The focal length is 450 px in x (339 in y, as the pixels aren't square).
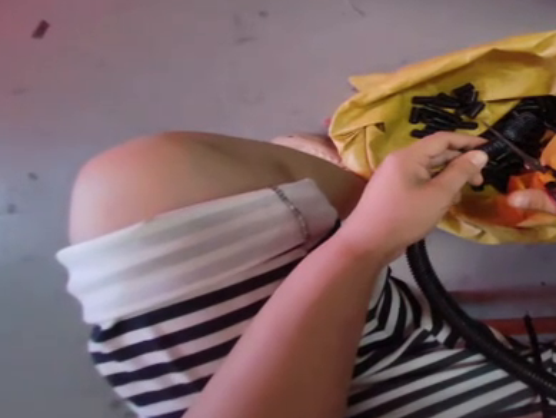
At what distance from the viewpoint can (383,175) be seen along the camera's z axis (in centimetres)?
33.0

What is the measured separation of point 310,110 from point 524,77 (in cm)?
42.5

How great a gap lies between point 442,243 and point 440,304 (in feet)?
1.73

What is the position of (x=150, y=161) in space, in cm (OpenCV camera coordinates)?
(-7.8, -4.5, 38.5)

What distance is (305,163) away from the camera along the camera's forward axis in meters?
0.46

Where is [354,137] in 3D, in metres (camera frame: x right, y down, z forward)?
(0.089, -0.129, 0.693)

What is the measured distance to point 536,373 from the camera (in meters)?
0.31

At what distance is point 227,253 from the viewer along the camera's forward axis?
1.184 ft

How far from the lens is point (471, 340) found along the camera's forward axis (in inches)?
12.80

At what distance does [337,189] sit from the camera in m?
0.47

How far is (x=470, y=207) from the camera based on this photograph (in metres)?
0.58

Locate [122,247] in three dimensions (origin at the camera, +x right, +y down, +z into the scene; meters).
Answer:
(-0.081, 0.025, 0.365)

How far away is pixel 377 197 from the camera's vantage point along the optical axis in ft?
1.06

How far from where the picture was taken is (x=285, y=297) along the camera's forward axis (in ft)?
1.08
